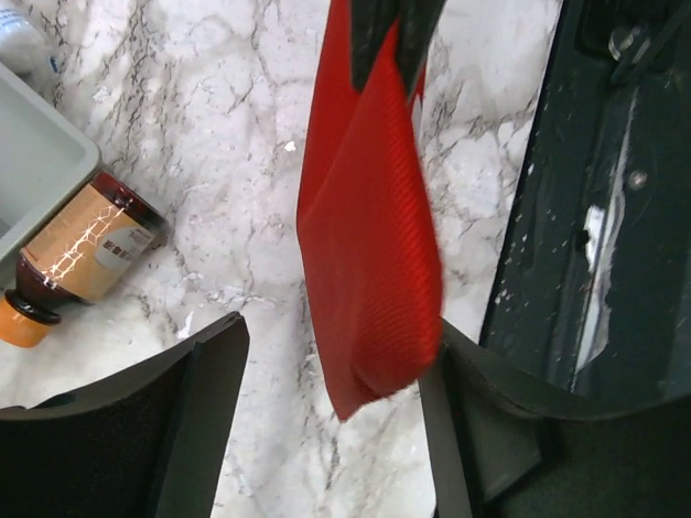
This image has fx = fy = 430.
Which is closer to the camera if you compare the point at x=428, y=301 and the point at x=55, y=385?
A) the point at x=55, y=385
B) the point at x=428, y=301
Answer:
B
how far away is the point at x=550, y=29 from the camera in this shot
A) 12.1 inches
B) 19.5 inches
Answer:
A
Depth reading at the point at x=661, y=39?
A) 5.9 inches
B) 24.9 inches
C) 2.8 inches
D) 12.1 inches
Answer:
D
depth check: the point at x=442, y=496 beyond the point at x=241, y=223?
A) Yes
B) No
Answer:
B
Does the gap between the lens and the point at x=182, y=181 exceed 20 inches?
A) Yes
B) No
Answer:
B
